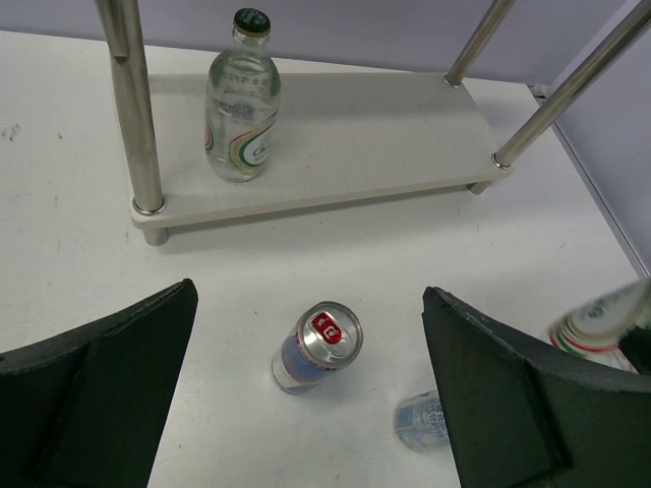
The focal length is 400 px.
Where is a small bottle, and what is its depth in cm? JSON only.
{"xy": [242, 90], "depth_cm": 32.7}
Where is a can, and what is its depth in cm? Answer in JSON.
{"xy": [323, 341], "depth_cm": 29.6}
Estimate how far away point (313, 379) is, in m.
0.328
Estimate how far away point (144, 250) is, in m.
0.429
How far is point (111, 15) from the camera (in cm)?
21.5
